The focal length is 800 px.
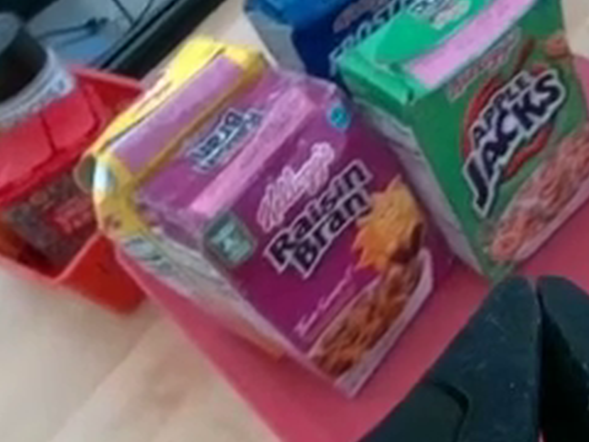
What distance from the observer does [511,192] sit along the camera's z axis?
0.999 feet

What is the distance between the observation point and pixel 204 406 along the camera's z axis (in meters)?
0.377

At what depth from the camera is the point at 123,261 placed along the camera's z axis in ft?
1.157

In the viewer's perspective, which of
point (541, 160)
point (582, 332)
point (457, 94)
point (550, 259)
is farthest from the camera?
point (550, 259)

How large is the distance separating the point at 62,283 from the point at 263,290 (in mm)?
132

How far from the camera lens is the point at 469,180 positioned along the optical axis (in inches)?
11.38

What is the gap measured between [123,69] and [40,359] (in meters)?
0.196

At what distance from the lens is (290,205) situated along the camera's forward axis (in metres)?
0.269

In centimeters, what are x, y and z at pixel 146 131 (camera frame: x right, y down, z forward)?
(-4.9, -3.1, 28.5)

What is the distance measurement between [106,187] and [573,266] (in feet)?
0.616

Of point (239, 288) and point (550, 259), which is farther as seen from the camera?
point (550, 259)

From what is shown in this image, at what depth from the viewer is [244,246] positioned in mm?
265

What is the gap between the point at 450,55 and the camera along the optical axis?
25.8 cm

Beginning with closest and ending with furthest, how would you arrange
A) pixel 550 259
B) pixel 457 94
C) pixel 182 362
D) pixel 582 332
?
pixel 582 332 < pixel 457 94 < pixel 550 259 < pixel 182 362

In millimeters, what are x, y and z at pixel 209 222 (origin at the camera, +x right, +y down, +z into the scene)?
(-25, 0, 256)

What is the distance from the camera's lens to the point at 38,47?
1.364 feet

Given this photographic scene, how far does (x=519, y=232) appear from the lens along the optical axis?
0.322 meters

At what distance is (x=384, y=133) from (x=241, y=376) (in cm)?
12.6

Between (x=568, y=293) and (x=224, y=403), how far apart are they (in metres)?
0.293

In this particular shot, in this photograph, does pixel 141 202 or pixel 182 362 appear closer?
pixel 141 202

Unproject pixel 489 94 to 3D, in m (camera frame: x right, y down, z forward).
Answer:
(0.069, -0.044, 0.271)

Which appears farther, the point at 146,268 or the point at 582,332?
the point at 146,268
